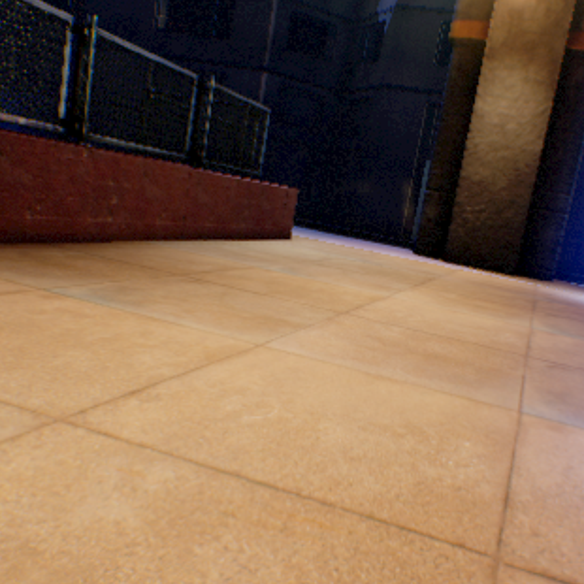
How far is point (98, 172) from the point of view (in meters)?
6.48

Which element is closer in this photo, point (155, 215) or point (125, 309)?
point (125, 309)

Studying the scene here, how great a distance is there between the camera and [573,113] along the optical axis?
1155 centimetres

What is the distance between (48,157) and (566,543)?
18.0ft

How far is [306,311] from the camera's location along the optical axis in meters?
4.71

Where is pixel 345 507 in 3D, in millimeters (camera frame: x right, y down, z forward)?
(169, 647, 1782)

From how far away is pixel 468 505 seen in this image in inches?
74.1

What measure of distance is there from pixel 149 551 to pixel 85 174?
213 inches

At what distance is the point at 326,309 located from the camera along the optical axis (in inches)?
194

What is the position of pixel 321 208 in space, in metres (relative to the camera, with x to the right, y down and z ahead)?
(1.52, -3.86, 28.11)

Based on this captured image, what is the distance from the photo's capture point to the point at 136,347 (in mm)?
3113

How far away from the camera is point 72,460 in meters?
1.88

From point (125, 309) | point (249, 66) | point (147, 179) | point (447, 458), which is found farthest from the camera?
point (249, 66)

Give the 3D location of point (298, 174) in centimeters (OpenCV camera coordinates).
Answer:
(48, -529, 2762)

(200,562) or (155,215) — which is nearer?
(200,562)

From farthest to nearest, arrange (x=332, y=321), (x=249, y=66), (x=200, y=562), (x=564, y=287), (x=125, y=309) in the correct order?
(x=249, y=66)
(x=564, y=287)
(x=332, y=321)
(x=125, y=309)
(x=200, y=562)

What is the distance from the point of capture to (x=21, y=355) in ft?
9.06

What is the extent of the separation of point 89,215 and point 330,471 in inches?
203

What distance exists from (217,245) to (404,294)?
112 inches

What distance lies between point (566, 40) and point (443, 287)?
6.81m

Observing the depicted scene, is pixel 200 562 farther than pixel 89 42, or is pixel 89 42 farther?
pixel 89 42

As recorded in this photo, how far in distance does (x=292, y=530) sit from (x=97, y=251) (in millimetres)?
4858

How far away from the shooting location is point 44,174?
5.87 meters
